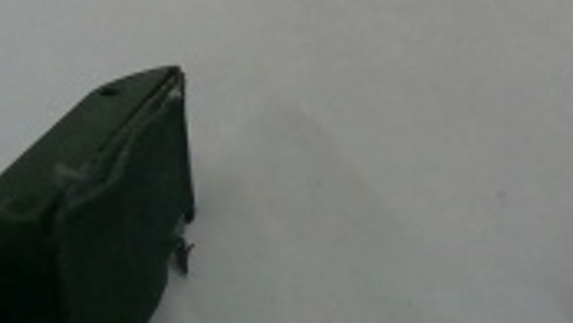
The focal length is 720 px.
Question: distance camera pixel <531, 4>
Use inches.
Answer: About 4.5 in.

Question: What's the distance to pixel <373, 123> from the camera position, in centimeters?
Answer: About 11.3 cm.

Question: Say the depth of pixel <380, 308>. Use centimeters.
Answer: About 10.5 cm.

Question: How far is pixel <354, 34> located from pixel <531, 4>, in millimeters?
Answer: About 31 mm.

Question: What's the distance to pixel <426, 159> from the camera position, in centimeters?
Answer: About 10.9 cm.

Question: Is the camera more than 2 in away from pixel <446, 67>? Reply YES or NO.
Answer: YES.

